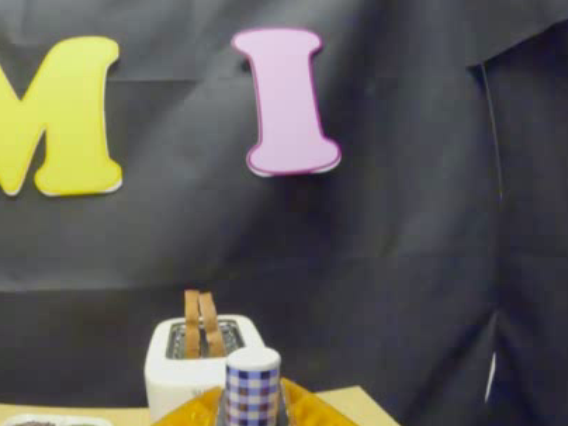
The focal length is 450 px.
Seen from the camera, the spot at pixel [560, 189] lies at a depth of 0.630 m.
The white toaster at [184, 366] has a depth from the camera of 0.401 m.
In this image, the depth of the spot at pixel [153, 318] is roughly 0.697 m.
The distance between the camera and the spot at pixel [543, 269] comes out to 0.674 m.
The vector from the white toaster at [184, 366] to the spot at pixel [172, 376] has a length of 0.019 m.
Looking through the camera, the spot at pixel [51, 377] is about 0.638 m away.
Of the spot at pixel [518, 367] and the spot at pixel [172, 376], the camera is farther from the spot at pixel [518, 367].
